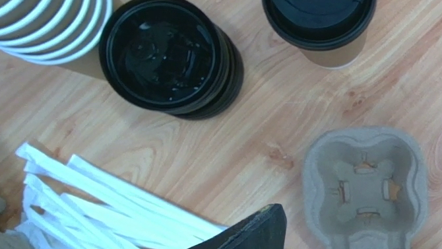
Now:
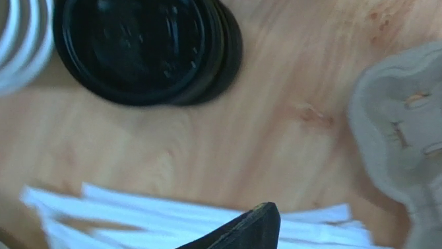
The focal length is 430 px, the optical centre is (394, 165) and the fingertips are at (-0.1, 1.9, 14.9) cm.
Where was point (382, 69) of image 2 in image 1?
[340, 136]
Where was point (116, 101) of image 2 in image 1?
[125, 97]
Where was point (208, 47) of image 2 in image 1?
[212, 78]
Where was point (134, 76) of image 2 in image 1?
[147, 83]
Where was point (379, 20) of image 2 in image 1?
[354, 98]
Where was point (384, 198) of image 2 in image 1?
[312, 237]
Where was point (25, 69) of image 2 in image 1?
[68, 54]
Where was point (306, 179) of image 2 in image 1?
[255, 204]
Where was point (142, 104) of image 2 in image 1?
[144, 105]
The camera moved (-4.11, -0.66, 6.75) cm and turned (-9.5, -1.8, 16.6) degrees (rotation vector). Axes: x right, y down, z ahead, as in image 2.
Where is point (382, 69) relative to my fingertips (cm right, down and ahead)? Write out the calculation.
Same point in image 1: (340, 136)
Lens distortion: small
Without the rotation = (340, 136) rotated by (9.5, 1.8, -16.6) degrees = (336, 79)
Parallax in x = 336 − 382 = -46 px
Pixels from centre = 336 − 394 = -58 px
Depth = (focal length × move right − pixels from centre × move ahead) / parallax = (430 × (-4.11) − (-58) × 6.75) / (-46) = (-1767.3 − (-391.5)) / (-46) = -1375.8 / (-46) = 29.9 cm
Right of the camera = (x − centre x) × depth / focal length = (382 − 394) × 29.9 / 430 = -0.8 cm
Down from the camera = (y − centre y) × depth / focal length = (69 − 165) × 29.9 / 430 = -6.7 cm
From the fingertips = (right, down, depth) − fingertips = (-0.8, -6.7, 29.9) − (-0.1, 1.9, 14.9) = (-0.7, -8.6, 15.0) cm
Is that point where the fingertips would close? no
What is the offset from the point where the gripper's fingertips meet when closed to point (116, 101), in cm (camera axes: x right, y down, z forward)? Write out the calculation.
Same point in image 1: (125, 97)
Lens distortion: small
Without the rotation = (125, 97) rotated by (9.5, 1.8, -16.6) degrees = (118, 104)
Parallax in y = 104 − 101 = 3 px, too small to triangulate
Estimated depth ≈ 25.9 cm
Right of the camera ≈ -17.0 cm
Down from the camera ≈ -3.9 cm
From the fingertips = (right, down, depth) − fingertips = (-17.0, -3.9, 25.9) − (-0.1, 1.9, 14.9) = (-16.9, -5.8, 11.0) cm
Is that point where the fingertips would close? no
